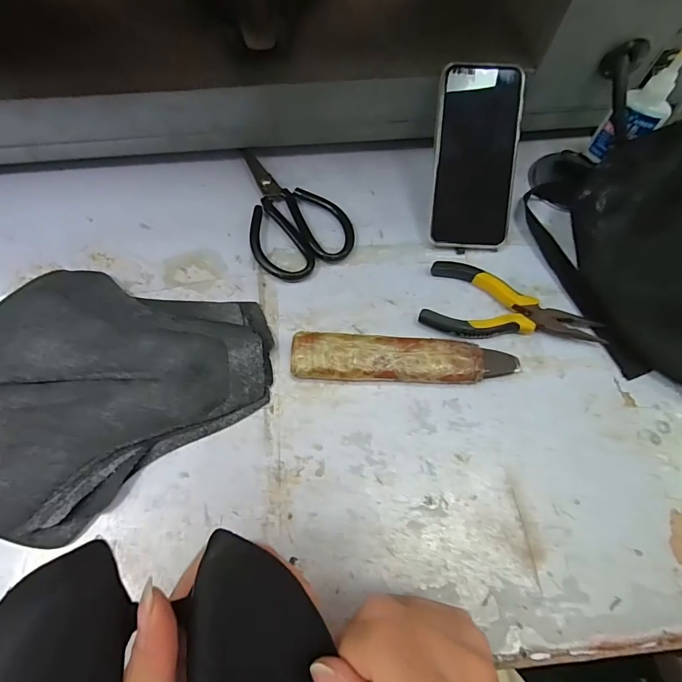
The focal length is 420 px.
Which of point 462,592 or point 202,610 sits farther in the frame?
point 462,592

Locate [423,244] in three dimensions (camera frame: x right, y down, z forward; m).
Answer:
(0.081, -0.097, 0.422)

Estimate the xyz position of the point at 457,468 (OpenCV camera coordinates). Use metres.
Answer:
(0.091, 0.099, 0.342)

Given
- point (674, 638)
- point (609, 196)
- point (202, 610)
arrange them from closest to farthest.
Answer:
1. point (202, 610)
2. point (674, 638)
3. point (609, 196)

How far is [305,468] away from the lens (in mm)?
337

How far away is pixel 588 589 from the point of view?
0.315 m

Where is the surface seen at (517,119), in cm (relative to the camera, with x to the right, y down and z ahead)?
(16.5, -20.8, 39.6)

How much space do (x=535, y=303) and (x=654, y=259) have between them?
0.320 feet

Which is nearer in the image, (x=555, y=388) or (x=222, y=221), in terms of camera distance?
(x=555, y=388)

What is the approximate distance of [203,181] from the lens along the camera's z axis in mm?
442

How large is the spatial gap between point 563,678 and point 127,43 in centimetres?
141.2

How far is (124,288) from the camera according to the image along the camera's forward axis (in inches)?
15.20

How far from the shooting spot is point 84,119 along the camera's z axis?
383 mm

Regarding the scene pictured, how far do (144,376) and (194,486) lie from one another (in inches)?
3.85

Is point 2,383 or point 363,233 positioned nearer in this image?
point 2,383

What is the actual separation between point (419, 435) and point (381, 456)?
0.036m

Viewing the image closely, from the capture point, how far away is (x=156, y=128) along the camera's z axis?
0.409m

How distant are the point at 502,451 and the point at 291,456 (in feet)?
0.545

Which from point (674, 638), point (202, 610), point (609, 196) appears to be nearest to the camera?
point (202, 610)

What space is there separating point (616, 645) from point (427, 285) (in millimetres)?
295

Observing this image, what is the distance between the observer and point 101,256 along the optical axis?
1.323 ft

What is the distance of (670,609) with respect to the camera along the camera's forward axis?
1.024 ft

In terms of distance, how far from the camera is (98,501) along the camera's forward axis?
0.316m
